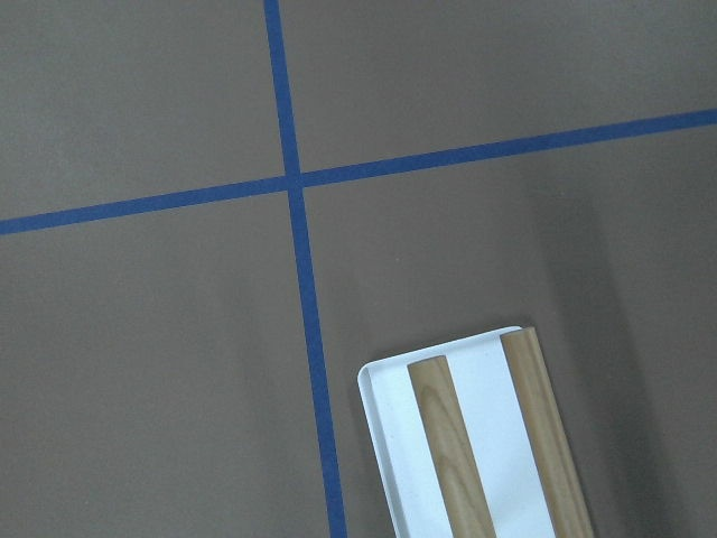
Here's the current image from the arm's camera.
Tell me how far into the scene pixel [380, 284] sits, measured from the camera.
around 0.323 metres

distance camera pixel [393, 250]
around 0.325 metres

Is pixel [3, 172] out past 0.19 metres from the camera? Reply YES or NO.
YES

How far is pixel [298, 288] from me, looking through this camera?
around 0.326 metres

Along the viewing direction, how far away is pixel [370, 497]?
around 0.307 metres

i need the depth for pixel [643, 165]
around 0.322 metres

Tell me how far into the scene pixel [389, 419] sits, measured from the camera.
around 0.311 metres

